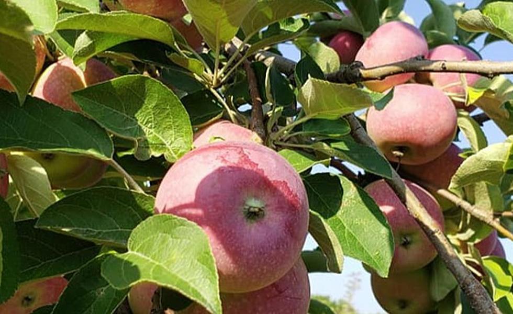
[request] Report the depth value at the green leaf seen at [140, 115].
[reply] About 620mm.
[request] Can you tell if the point at [251, 24] is closer to the camera than the apple seen at [241, 209]? Return a boolean.
[reply] False
[request] please estimate depth for the thin twig seen at [125, 176]
[reply] About 623mm.
[request] Range to the point at [297, 199]?
[reply] About 556mm.
[request] Tell me how far it is between the green leaf seen at [140, 115] and the apple seen at [241, 209].
[reply] About 109mm.
[request] Estimate the true distance between the point at [297, 199] and the thin twig seen at [125, 176].
[reply] About 115mm.
[request] Find out if the point at [235, 171] is farther than 400mm from the camera
Return a boolean.
[reply] True
[request] How far is the point at [251, 24] away from the point at [235, 171]?
[reply] About 168mm.
